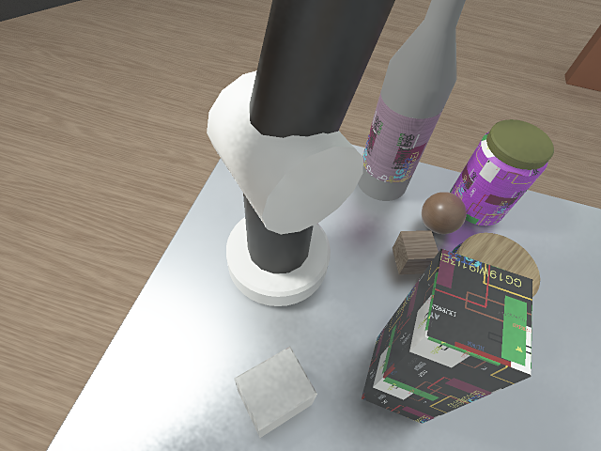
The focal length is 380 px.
Q1. At what distance from the camera does the jar @ column 502, row 170 appear? No need to be exact.
A1. 45 centimetres

Q2. what is distance of the cube @ column 414, row 251 to the camera
No need to be exact.
A2. 46 centimetres

Q3. Depth to the block @ column 275, row 391, please. No need to be exact.
A3. 35 centimetres

Q4. Could you tell me how far apart the ball @ column 443, row 212 and the surface at column 258, row 124 really are? No need to be exact.
A4. 30 centimetres

Q5. How do the surface at column 531, row 275 and the ball @ column 443, row 212 compare, which is closer to the camera?
A5. the surface at column 531, row 275

Q6. What distance is the surface at column 168, row 85 from the camera at? No need to be exact.
A6. 181 centimetres

Q7. How far away from the viewer does the surface at column 481, row 254 sit? No need to be exact.
A7. 36 centimetres

Q8. I'd like to know the distance between the cube @ column 414, row 251 and the jar @ column 502, row 170. No need to be exact.
A8. 14 centimetres

